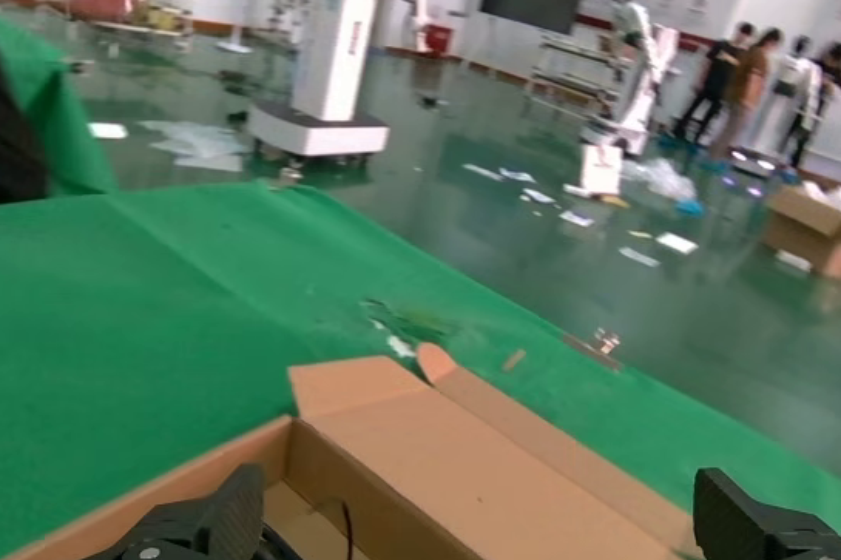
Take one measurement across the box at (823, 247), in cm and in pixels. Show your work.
Real span ≈ 35.7 cm
Edges: (816, 269), (837, 209)
Span in pixels = √((837 - 816)² + (269 - 209)²) = 64 px
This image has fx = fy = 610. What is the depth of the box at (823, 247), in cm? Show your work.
Depth = focal length × real span / span in pixels = 610 × 35.7 / 64 = 340.3 cm
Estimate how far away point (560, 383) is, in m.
0.61
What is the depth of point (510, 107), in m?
5.56
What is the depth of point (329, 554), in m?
0.37
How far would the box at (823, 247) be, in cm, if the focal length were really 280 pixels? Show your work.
Depth = focal length × real span / span in pixels = 280 × 35.7 / 64 = 156.2 cm
